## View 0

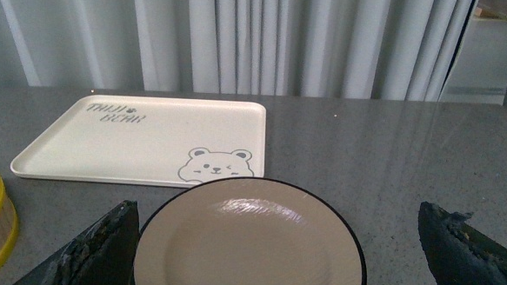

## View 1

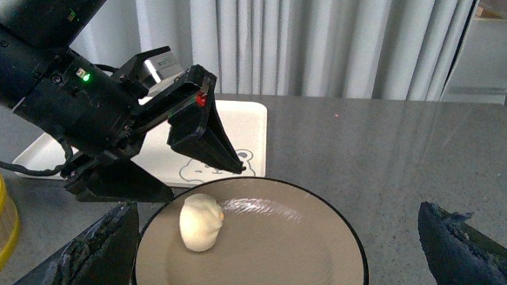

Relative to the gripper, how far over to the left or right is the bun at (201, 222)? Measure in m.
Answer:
The sideways correction needed to align the end effector with the bun at (201, 222) is 0.05 m left.
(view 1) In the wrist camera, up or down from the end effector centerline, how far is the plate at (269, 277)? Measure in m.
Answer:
The gripper's vertical error to the plate at (269, 277), expressed in its own frame, is 0.23 m down.
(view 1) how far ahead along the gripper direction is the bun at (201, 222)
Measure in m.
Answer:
Moving straight along its axis, the tool tip reaches the level of the bun at (201, 222) after 0.18 m.
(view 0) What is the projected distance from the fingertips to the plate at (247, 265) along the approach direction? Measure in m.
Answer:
The along-axis distance from the fingertips to the plate at (247, 265) works out to 0.17 m.
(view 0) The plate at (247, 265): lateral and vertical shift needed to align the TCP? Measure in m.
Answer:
The horizontal and vertical correction to target the plate at (247, 265) is 0.00 m left and 0.23 m down.
